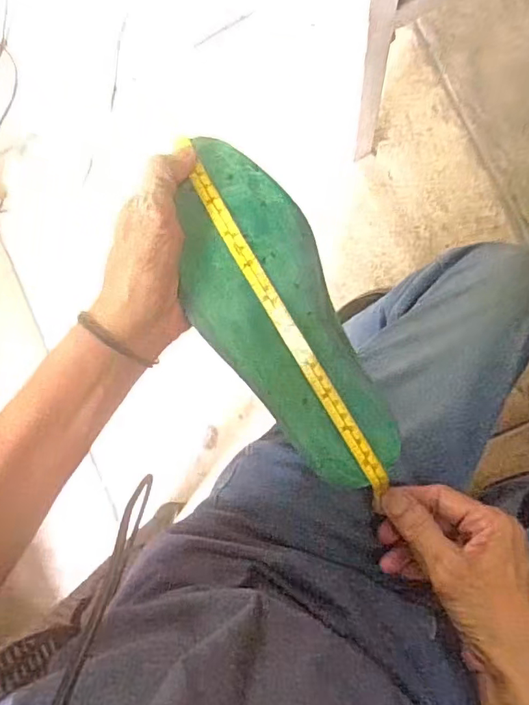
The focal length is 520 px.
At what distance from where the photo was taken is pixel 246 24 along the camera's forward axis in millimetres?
988

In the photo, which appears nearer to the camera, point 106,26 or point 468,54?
point 468,54

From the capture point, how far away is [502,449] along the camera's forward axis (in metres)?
0.921

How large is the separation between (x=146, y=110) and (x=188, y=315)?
0.835m

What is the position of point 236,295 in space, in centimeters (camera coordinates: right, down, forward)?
(-1.8, -3.8, 34.3)

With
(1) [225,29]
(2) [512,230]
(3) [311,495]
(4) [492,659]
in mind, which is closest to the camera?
(4) [492,659]

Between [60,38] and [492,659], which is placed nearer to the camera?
[492,659]

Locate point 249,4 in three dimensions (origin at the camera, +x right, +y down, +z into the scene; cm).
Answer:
(-2.8, -66.8, 99.3)

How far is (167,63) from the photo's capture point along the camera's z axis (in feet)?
3.325

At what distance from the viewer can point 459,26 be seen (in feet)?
2.936

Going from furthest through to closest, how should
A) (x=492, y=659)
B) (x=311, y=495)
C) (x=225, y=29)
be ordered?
(x=225, y=29), (x=311, y=495), (x=492, y=659)

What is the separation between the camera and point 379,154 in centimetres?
92.1

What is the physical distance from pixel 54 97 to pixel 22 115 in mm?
76

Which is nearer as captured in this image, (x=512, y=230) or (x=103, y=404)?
(x=103, y=404)

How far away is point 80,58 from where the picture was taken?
1025mm

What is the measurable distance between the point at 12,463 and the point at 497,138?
0.911 m

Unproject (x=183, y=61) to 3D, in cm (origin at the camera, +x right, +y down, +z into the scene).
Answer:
(-15.8, -56.8, 101.1)

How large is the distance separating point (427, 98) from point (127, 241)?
0.801m

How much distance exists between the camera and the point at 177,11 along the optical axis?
1004mm

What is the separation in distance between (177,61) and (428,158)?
523 mm

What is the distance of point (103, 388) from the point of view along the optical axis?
0.329 meters

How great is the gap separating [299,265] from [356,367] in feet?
0.261

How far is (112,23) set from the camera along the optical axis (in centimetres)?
101.4
